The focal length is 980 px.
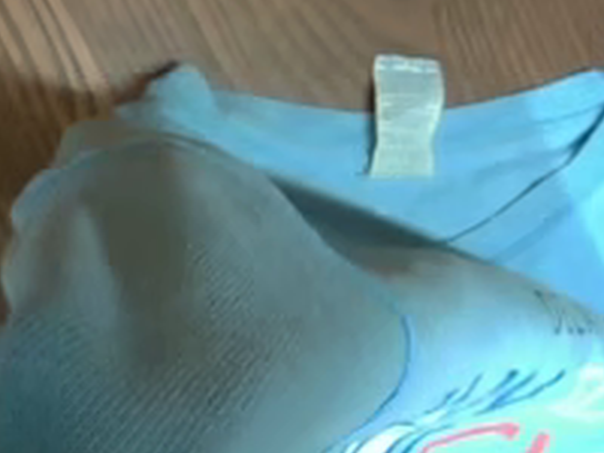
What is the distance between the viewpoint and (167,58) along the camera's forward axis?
35.9 cm

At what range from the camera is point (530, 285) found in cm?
41.1

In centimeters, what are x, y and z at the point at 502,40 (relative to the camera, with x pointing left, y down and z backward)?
(-7.5, -7.2, -41.1)

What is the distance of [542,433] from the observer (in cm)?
41.5

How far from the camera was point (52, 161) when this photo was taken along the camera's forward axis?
342 mm

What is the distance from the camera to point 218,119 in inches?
14.40

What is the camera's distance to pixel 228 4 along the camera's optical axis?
36.6cm

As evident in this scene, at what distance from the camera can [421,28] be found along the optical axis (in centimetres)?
39.7

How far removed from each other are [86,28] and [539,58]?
0.594 feet

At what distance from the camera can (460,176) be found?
1.322 feet

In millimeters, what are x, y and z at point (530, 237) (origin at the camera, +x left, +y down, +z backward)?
(-85, 4, -415)

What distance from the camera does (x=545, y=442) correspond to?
1.368ft

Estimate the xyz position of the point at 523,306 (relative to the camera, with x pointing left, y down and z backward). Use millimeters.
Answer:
(-81, 31, -405)
